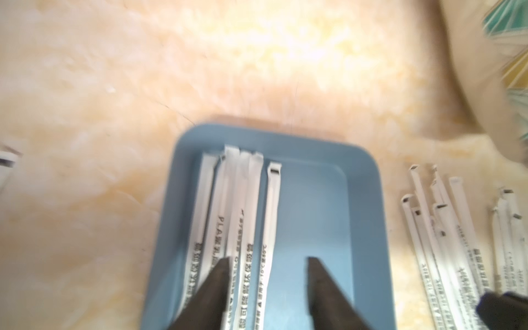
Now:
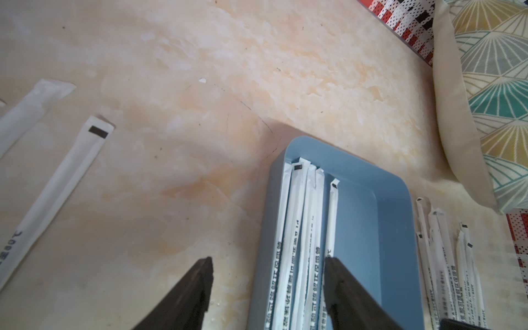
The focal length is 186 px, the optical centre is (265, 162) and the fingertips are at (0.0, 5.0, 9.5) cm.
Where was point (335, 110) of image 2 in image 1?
[284, 83]
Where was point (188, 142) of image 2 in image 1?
[96, 154]
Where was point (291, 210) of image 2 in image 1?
[214, 207]
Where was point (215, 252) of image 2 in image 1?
[127, 260]
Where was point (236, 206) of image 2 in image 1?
[150, 211]
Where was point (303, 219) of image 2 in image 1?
[230, 215]
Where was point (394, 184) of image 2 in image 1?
[357, 156]
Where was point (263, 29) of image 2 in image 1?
[183, 17]
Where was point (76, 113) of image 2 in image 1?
out of view
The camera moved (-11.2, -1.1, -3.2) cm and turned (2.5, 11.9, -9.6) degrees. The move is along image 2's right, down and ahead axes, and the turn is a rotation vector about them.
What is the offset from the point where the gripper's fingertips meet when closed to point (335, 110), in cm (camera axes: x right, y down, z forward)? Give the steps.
Match in image 1: (284, 83)
Lens distortion: small
Corrected for the turn = (284, 83) rotated by (-2.5, -11.9, 9.6) degrees = (257, 94)
Parallax in x = 257 - 335 = -78 px
Pixels from centre = 257 - 265 = -8 px
Depth = (focal length × move right - pixels from centre × move ahead) / parallax = (186 × (-11.2) - (-8) × (-3.2)) / (-78) = (-2083.2 - 25.6) / (-78) = -2108.8 / (-78) = 27.0 cm
Right of the camera ≈ 10.2 cm
Down from the camera ≈ -7.1 cm
From the fingertips = (right, down, depth) - fingertips = (10.2, -7.1, 27.0) - (0.0, 5.0, 9.5) = (10.2, -12.1, 17.5) cm
Between the fingers? no
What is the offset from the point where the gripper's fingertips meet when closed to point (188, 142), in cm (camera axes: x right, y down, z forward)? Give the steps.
Match in image 1: (96, 154)
Lens distortion: small
Corrected for the turn = (96, 154) rotated by (-2.5, -11.9, 9.6) degrees = (13, 122)
Parallax in x = 13 - 188 = -175 px
Pixels from centre = 13 - 265 = -252 px
Depth = (focal length × move right - pixels from centre × move ahead) / parallax = (186 × (-11.2) - (-252) × (-3.2)) / (-175) = (-2083.2 - 806.4) / (-175) = -2889.6 / (-175) = 16.5 cm
Right of the camera = (x - centre x) × depth / focal length = (188 - 265) × 16.5 / 186 = -6.8 cm
Down from the camera = (y - centre y) × depth / focal length = (142 - 162) × 16.5 / 186 = -1.8 cm
From the fingertips = (right, down, depth) - fingertips = (-6.8, -1.8, 16.5) - (0.0, 5.0, 9.5) = (-6.8, -6.8, 7.0) cm
Between the fingers? no
